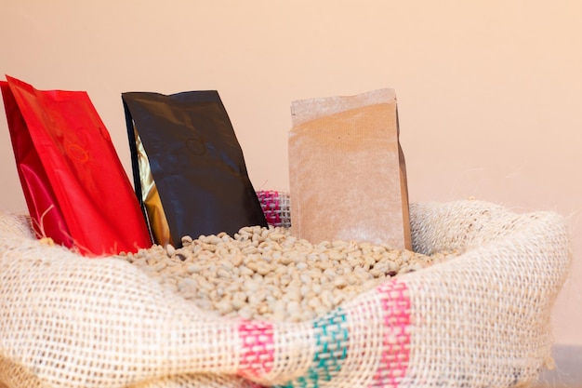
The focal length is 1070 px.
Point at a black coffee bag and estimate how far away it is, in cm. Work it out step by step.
Position in the image: (189, 167)
Endpoints: (150, 92), (218, 232)
Span in pixels = sqrt((218 - 150)**2 + (232 - 92)**2) = 156 px
True span ~ 14.8 cm
Depth = focal length * true span / span in pixels = 1070 * 14.8 / 156 = 101.5 cm
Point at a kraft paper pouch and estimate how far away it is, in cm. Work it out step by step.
Position in the image: (349, 170)
Endpoints: (337, 98), (360, 239)
Span in pixels = sqrt((360 - 337)**2 + (239 - 98)**2) = 143 px
True span ~ 13.2 cm
Depth = focal length * true span / span in pixels = 1070 * 13.2 / 143 = 98.8 cm
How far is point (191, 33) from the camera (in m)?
1.304
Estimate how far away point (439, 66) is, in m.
1.311
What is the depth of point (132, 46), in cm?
129.7
